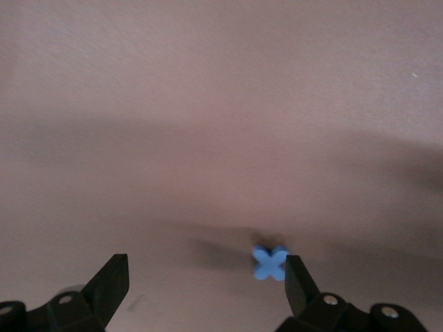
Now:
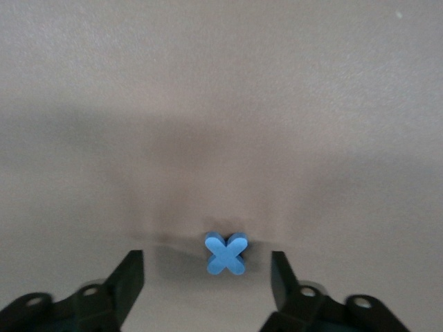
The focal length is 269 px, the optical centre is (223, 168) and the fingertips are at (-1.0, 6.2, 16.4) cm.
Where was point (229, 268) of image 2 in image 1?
[272, 275]
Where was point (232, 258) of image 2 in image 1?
[275, 266]
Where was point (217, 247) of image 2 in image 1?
[262, 258]
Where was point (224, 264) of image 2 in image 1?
[268, 271]
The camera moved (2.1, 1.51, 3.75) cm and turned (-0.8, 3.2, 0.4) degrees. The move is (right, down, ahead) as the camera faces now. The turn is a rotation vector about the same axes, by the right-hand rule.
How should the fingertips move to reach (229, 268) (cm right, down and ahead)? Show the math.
In image 1: (272, 275)
Lens distortion: small
Without the rotation = (272, 275) rotated by (0.8, -3.2, -0.4) degrees = (257, 269)
Parallax in x = 257 − 229 = 28 px
Pixels from centre = 257 − 223 = 34 px
Depth = (focal length × move right − pixels from centre × move ahead) ÷ parallax = (269 × 2.1 − 34 × 3.75) ÷ 28 = (564.9 − 127.5) ÷ 28 = 437.4 ÷ 28 = 15.6 cm
Right of the camera = (x − centre x) × depth ÷ focal length = (229 − 223) × 15.6 ÷ 269 = 0.3 cm
Down from the camera = (y − centre y) × depth ÷ focal length = (268 − 168) × 15.6 ÷ 269 = 5.8 cm
From the fingertips = (right, down, depth) − fingertips = (0.3, 5.8, 15.6) − (-1.0, 6.2, 16.4) = (1.3, -0.4, -0.8) cm
Between the fingers? yes
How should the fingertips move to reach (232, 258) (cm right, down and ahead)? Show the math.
In image 1: (275, 266)
Lens distortion: small
Without the rotation = (275, 266) rotated by (0.8, -3.2, -0.4) degrees = (260, 261)
Parallax in x = 260 − 232 = 28 px
Pixels from centre = 260 − 223 = 37 px
Depth = (focal length × move right − pixels from centre × move ahead) ÷ parallax = (269 × 2.1 − 37 × 3.75) ÷ 28 = (564.9 − 138.75) ÷ 28 = 426.15 ÷ 28 = 15.2 cm
Right of the camera = (x − centre x) × depth ÷ focal length = (232 − 223) × 15.2 ÷ 269 = 0.5 cm
Down from the camera = (y − centre y) × depth ÷ focal length = (258 − 168) × 15.2 ÷ 269 = 5.1 cm
From the fingertips = (right, down, depth) − fingertips = (0.5, 5.1, 15.2) − (-1.0, 6.2, 16.4) = (1.5, -1.1, -1.2) cm
Between the fingers? maybe
